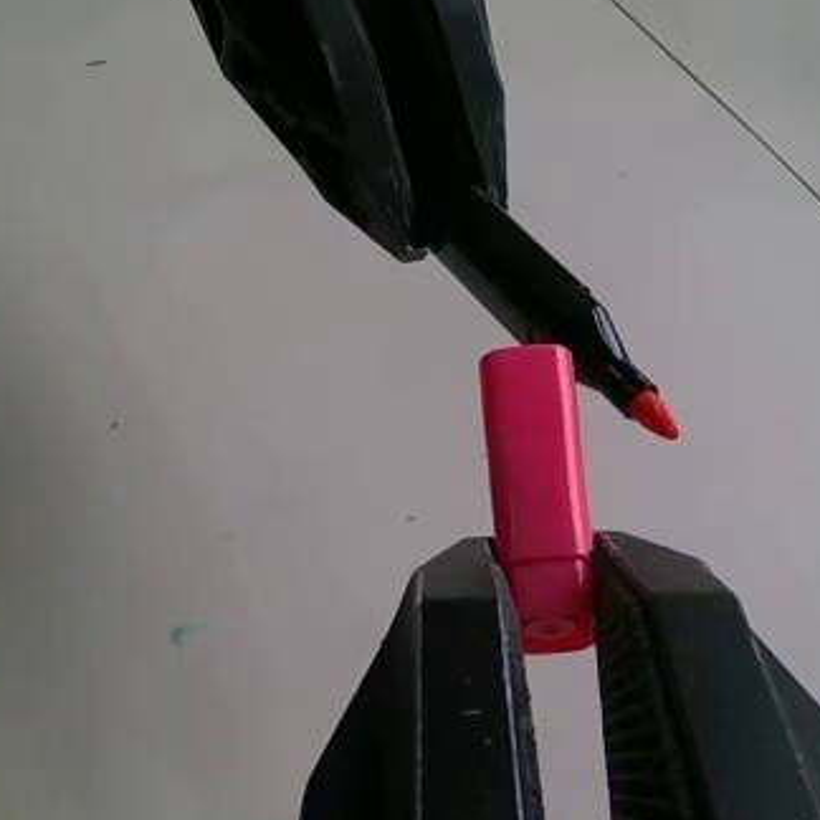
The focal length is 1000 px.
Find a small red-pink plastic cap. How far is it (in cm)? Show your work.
Pixel: (530, 398)
Edges: (526, 348), (554, 650)
Size in the image = √((554 − 526)² + (650 − 348)²) = 303 px
Actual size ≈ 3.3 cm
Depth = focal length × actual size / size in the image = 1000 × 3.3 / 303 = 10.9 cm
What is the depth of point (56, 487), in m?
0.22
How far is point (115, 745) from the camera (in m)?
0.18
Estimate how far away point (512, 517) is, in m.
0.10
